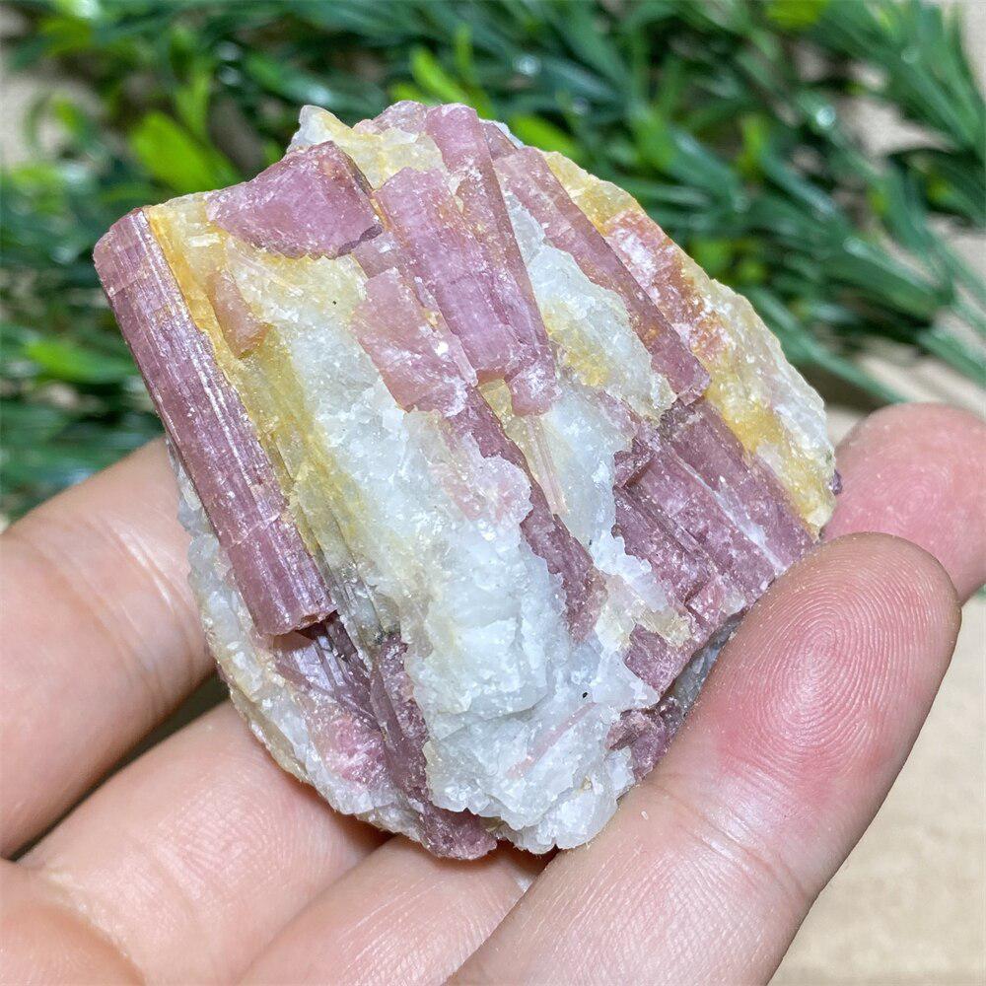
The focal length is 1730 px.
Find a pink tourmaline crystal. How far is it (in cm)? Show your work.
Location: (462, 469)
Opposite edges: (303, 114), (628, 783)
Size in pixels = sqrt((628 - 303)**2 + (783 - 114)**2) = 744 px
Actual size ~ 5.9 cm
Depth = focal length * actual size / size in pixels = 1730 * 5.9 / 744 = 13.7 cm
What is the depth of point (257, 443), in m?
0.138
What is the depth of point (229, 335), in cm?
13.7
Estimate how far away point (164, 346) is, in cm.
13.8
